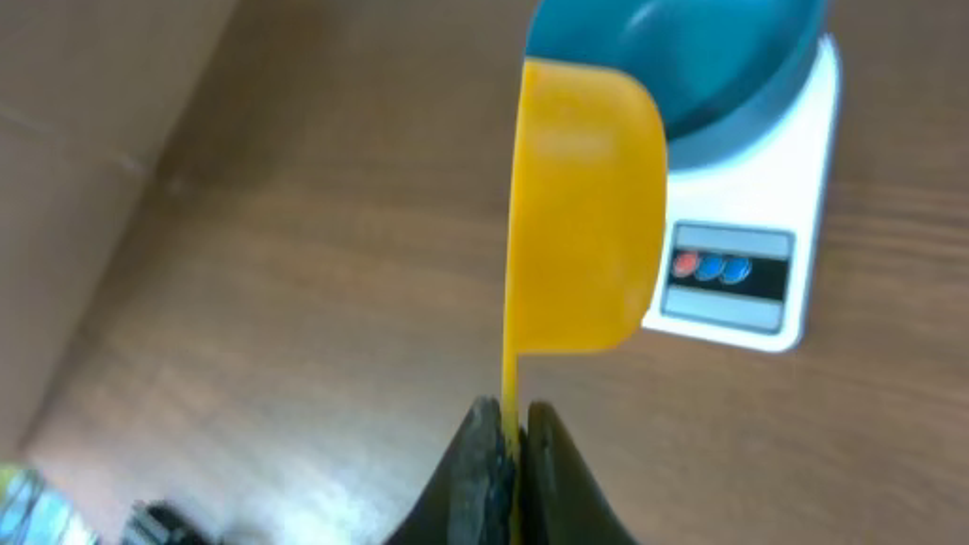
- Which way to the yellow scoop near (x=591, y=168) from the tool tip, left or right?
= right
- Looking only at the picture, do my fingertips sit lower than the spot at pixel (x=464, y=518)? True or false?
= False
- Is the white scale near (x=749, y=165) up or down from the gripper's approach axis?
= down
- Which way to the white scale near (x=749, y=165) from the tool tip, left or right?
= right
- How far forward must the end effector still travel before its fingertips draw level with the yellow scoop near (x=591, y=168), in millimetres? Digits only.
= 25
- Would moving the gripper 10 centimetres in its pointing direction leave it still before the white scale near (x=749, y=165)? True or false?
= True
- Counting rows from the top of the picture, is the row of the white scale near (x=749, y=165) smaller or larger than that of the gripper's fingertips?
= Smaller
